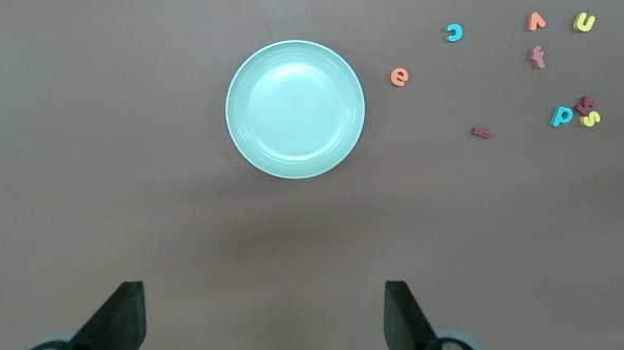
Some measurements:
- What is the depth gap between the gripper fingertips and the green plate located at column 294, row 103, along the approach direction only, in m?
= 0.439
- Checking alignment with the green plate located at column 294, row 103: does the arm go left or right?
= right
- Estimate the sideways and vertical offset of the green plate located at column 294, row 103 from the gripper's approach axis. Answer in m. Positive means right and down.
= 0.013, -0.073
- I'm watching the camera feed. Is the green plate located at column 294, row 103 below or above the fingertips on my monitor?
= above
